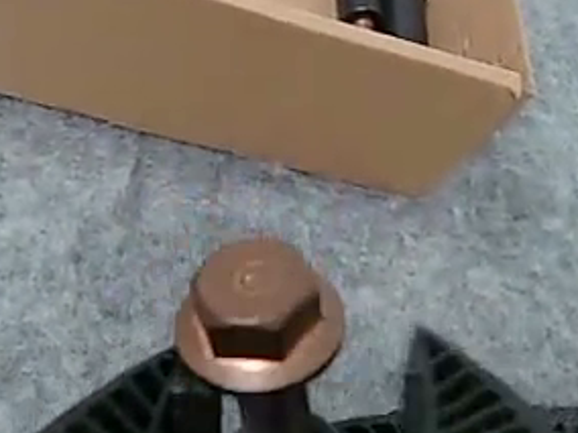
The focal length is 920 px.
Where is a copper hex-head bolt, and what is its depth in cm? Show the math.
Position in the image: (261, 307)
Edges: (222, 389), (343, 313)
Size in pixels = sqrt((343 - 222)^2 + (389 - 313)^2) = 143 px
Physical size ≈ 1.8 cm
Depth = focal length * physical size / size in pixels = 920 * 1.8 / 143 = 11.6 cm
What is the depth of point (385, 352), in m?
0.290
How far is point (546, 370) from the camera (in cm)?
31.0
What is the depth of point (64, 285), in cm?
27.0
